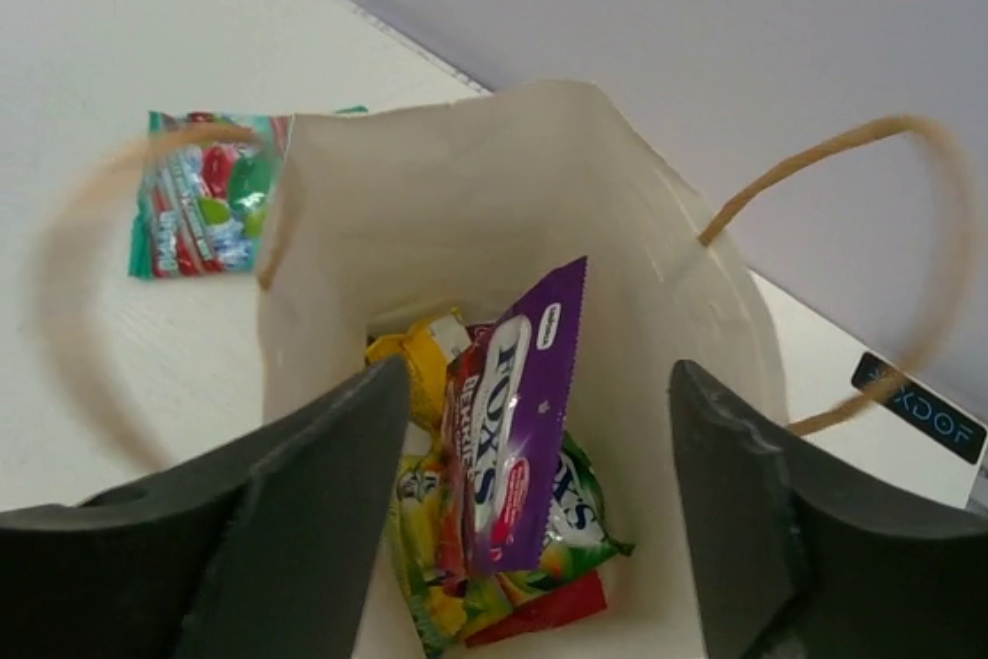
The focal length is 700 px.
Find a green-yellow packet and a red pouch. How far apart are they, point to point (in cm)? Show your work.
Green-yellow packet: pixel (443, 564), depth ~ 39.6 cm
Red pouch: pixel (540, 608), depth ~ 41.0 cm
Gap across the image ~ 6.4 cm
Depth gap = 41.0 - 39.6 = 1.4 cm
Total distance = sqrt(gap across the image**2 + depth gap**2) = sqrt(6.4**2 + 1.4**2) = 6.6 cm
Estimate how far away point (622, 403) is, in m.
0.379
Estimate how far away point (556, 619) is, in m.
0.411
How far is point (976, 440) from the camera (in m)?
0.532
